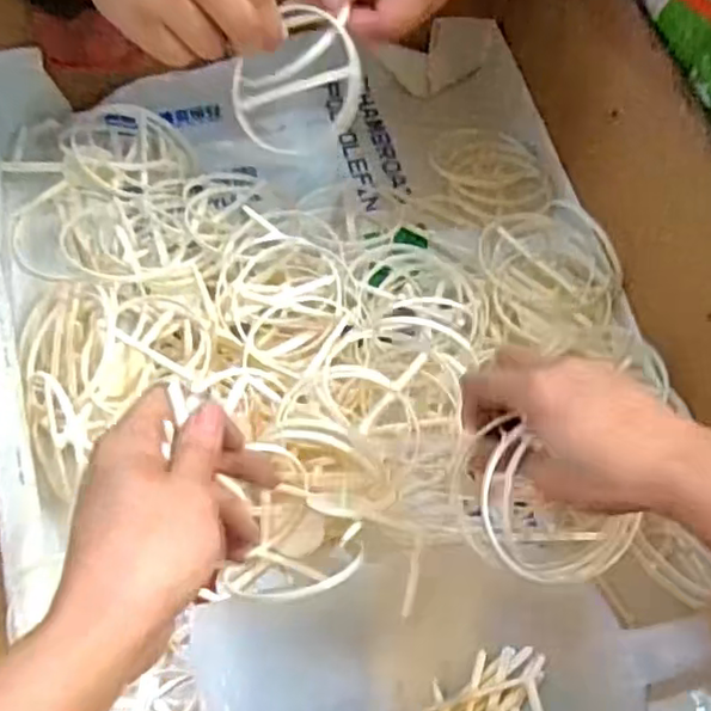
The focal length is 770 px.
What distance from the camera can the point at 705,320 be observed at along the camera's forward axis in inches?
19.27

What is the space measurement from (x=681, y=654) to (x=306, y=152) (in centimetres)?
49.7

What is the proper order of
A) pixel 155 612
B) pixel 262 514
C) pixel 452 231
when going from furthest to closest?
pixel 452 231, pixel 262 514, pixel 155 612

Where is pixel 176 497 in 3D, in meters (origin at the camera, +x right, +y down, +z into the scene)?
(-0.066, 0.053, 0.287)

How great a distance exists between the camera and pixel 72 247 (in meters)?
0.613

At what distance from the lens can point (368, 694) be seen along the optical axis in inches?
18.06

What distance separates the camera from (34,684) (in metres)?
0.247

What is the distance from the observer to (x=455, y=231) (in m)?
0.651

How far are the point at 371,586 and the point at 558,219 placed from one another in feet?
1.125

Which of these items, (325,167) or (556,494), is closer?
(556,494)

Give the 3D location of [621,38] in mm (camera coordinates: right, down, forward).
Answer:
(185, -217, 539)

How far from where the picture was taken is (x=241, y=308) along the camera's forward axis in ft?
1.849

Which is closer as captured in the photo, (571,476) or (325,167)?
(571,476)

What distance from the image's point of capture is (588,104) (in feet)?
1.938

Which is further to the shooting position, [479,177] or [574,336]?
[479,177]

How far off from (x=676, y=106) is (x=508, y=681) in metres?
0.377

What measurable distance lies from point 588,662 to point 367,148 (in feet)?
1.525

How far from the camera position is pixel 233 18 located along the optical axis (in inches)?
19.10

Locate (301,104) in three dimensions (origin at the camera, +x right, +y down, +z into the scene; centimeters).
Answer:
(-4.6, -22.3, 71.7)

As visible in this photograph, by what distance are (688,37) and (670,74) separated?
25mm

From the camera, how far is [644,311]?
0.552 m

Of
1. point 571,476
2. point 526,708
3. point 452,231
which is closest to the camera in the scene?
point 571,476

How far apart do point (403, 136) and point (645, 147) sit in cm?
24.4
